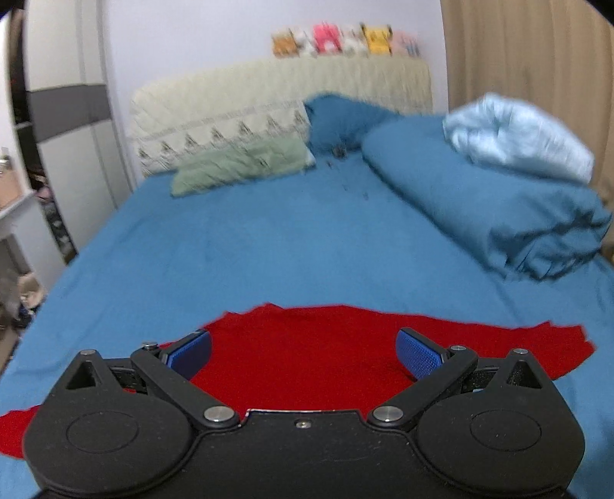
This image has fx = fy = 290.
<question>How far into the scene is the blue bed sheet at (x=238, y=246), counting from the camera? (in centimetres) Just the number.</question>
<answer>76.1</answer>
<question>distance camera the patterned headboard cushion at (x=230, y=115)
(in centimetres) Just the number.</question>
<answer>146.0</answer>
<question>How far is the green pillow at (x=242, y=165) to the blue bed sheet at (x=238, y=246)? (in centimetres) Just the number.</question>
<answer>61.5</answer>
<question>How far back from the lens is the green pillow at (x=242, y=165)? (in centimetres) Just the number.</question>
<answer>121.4</answer>
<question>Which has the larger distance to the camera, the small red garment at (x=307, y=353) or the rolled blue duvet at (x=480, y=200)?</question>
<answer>rolled blue duvet</answer>
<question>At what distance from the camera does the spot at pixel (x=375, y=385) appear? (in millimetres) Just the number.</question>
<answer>377</answer>
